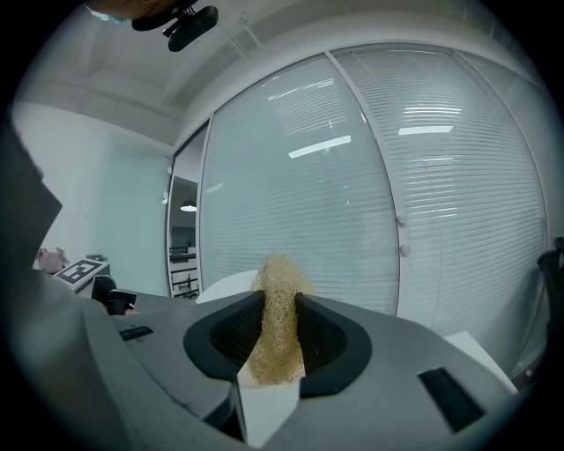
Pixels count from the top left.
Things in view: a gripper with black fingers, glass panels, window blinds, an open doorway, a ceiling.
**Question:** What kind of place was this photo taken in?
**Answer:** An indoor room, like an office

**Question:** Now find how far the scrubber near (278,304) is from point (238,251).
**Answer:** 0.599 m.

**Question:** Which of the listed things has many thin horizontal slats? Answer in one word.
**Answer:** Blinds

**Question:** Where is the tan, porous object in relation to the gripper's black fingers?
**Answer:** The tan, porous object is between the two black fingers.

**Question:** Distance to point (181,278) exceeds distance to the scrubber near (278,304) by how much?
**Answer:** 1.540 m.

